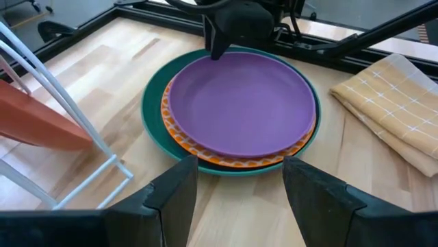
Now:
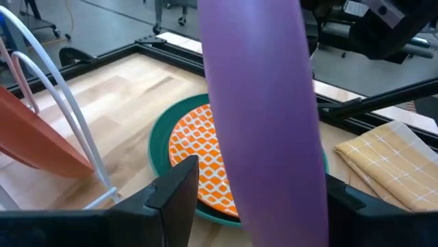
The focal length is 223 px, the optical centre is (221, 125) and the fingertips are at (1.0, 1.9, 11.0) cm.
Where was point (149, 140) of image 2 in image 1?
[141, 108]
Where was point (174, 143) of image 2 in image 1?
[166, 105]
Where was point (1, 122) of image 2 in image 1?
out of view
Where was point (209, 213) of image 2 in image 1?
[207, 167]
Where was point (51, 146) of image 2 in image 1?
[48, 126]
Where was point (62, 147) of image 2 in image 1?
[59, 125]
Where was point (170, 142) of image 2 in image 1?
[161, 105]
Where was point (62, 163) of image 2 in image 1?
[63, 139]
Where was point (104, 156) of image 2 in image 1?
[103, 127]
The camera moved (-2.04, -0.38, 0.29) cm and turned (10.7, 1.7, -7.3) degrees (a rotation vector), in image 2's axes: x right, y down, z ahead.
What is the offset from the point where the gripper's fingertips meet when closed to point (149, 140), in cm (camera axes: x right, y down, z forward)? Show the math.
Same point in image 1: (141, 108)
Lens distortion: small
With the camera's turn undone = (141, 108) rotated by (-10.7, -1.7, 7.3) degrees = (134, 139)
Parallax in x = 134 - 149 = -15 px
Pixels from centre = 134 - 221 = -87 px
Depth = (focal length * move right - pixels from centre * move ahead) / parallax = (223 * (-2.04) - (-87) * 0.29) / (-15) = (-454.92 - (-25.23)) / (-15) = -429.69 / (-15) = 28.6 cm
Right of the camera = (x - centre x) * depth / focal length = (149 - 221) * 28.6 / 223 = -9.2 cm
Down from the camera = (y - centre y) * depth / focal length = (140 - 125) * 28.6 / 223 = 1.9 cm
Offset = (right, down, depth) - fingertips = (-9.2, 1.9, 28.6) - (1.0, 1.9, 11.0) = (-10.2, 0.0, 17.6) cm
Between the fingers? no
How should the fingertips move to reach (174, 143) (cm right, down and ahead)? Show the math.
Same point in image 1: (166, 105)
Lens distortion: small
With the camera's turn undone = (166, 105) rotated by (-10.7, -1.7, 7.3) degrees = (159, 139)
Parallax in x = 159 - 174 = -15 px
Pixels from centre = 159 - 221 = -62 px
Depth = (focal length * move right - pixels from centre * move ahead) / parallax = (223 * (-2.04) - (-62) * 0.29) / (-15) = (-454.92 - (-17.98)) / (-15) = -436.94 / (-15) = 29.1 cm
Right of the camera = (x - centre x) * depth / focal length = (174 - 221) * 29.1 / 223 = -6.1 cm
Down from the camera = (y - centre y) * depth / focal length = (143 - 125) * 29.1 / 223 = 2.3 cm
Offset = (right, down, depth) - fingertips = (-6.1, 2.3, 29.1) - (1.0, 1.9, 11.0) = (-7.1, 0.4, 18.1) cm
Between the fingers? no
